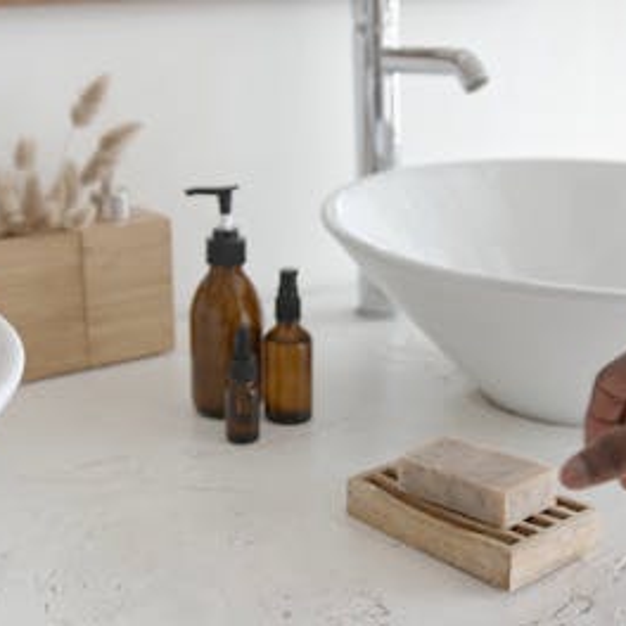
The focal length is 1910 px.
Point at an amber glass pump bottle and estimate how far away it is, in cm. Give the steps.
Location: (221, 309)
Edge pixels: (212, 416), (231, 188)
Size in pixels = √((231 - 212)² + (416 - 188)²) = 229 px
Real size ≈ 16.3 cm
Depth = focal length · real size / size in pixels = 1910 · 16.3 / 229 = 136.0 cm
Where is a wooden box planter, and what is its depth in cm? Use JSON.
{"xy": [79, 292], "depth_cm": 143.8}
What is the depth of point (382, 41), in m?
1.539
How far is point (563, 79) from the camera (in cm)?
184.8
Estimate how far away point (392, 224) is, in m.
1.457
